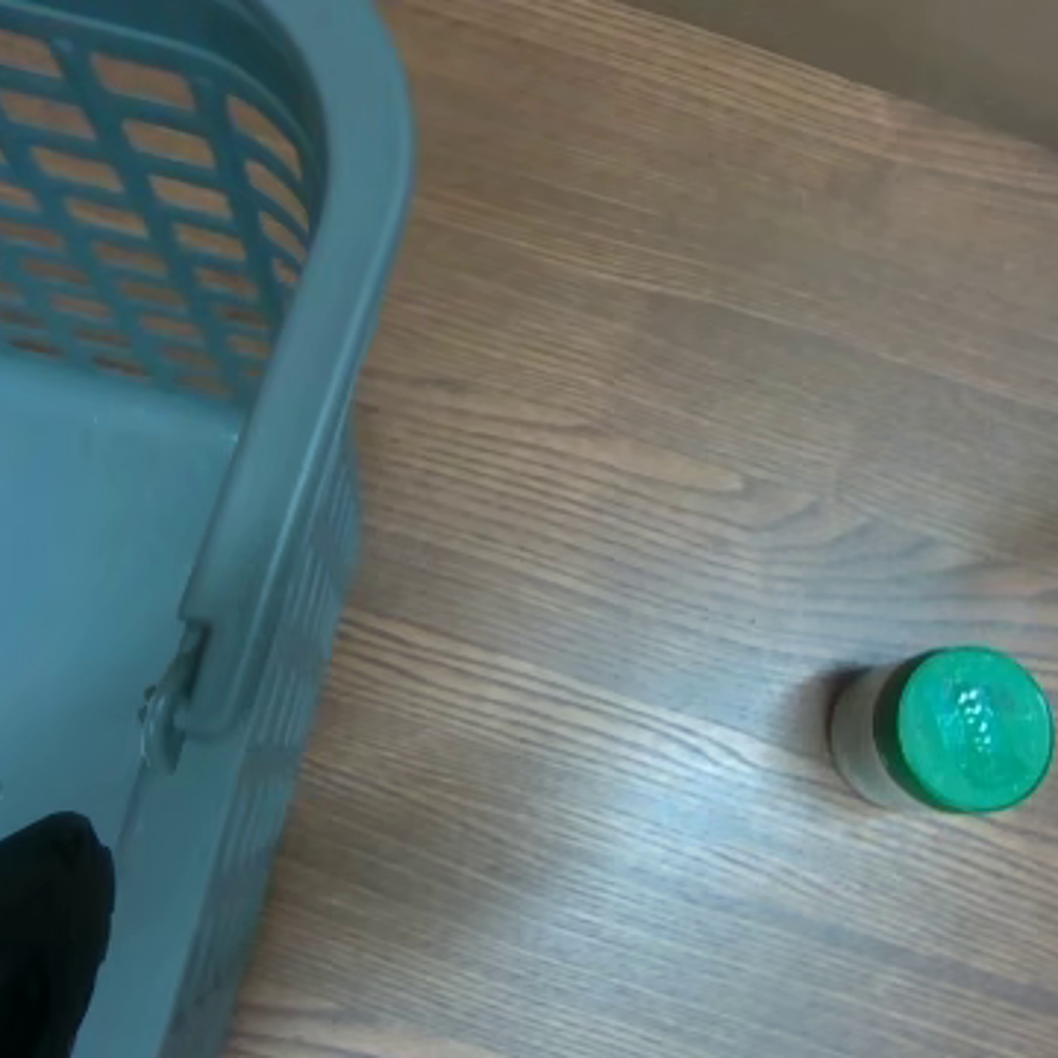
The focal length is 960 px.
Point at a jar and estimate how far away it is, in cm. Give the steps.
Position in the image: (944, 730)
Opposite edges: (941, 650), (941, 809)
Span in pixels = 809 - 650 = 159 px
Actual span ≈ 6.1 cm
Depth = focal length * actual span / span in pixels = 960 * 6.1 / 159 = 36.8 cm
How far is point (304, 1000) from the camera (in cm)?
40.4
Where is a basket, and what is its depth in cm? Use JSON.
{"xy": [42, 207], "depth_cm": 29.9}
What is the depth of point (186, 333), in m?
0.376
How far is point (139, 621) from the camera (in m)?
0.406
